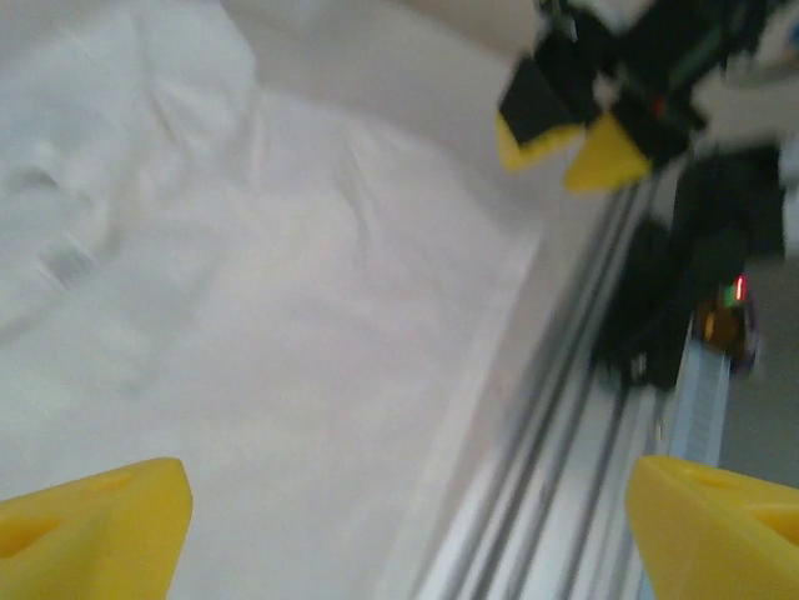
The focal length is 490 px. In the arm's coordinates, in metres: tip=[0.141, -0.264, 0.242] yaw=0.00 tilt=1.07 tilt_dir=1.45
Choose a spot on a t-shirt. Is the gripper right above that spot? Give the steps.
T-shirt: pixel (250, 313)
Spot straight below the gripper: (322, 584)
Error right in the image: about -0.067 m
Error up in the image: about 0.168 m
Image right, in the arm's axes = (cos(yaw), sin(yaw)) = (cos(0.00), sin(0.00)) = (1.000, 0.000)
Image up, in the arm's axes = (-sin(yaw), cos(yaw)) = (0.000, 1.000)
Move = error right * image right + error up * image up = -0.067 * (1.000, 0.000) + 0.168 * (0.000, 1.000) = (-0.067, 0.168) m
New position = tip + move = (0.141, -0.264) + (-0.067, 0.168) = (0.074, -0.096) m
Distance to move = sqrt((-0.067)^2 + 0.168^2) = 0.181 m
Lined up (within 0.02 m)? 0.181 >= 0.02, so no
